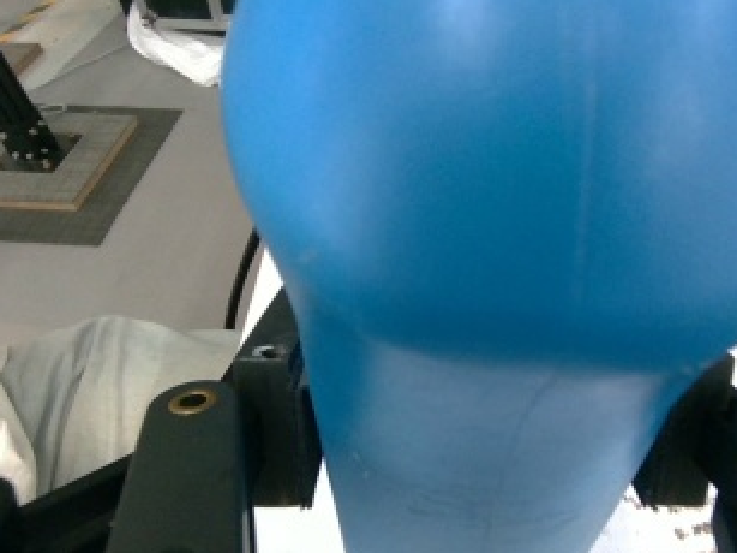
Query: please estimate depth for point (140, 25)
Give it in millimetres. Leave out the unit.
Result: 1959
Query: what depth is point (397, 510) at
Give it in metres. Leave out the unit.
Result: 0.077
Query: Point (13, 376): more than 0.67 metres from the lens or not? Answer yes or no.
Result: No.
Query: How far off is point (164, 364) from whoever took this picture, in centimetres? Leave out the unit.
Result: 45.1
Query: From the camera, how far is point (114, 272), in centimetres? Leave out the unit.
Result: 128.3
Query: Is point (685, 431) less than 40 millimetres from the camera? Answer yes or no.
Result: No.
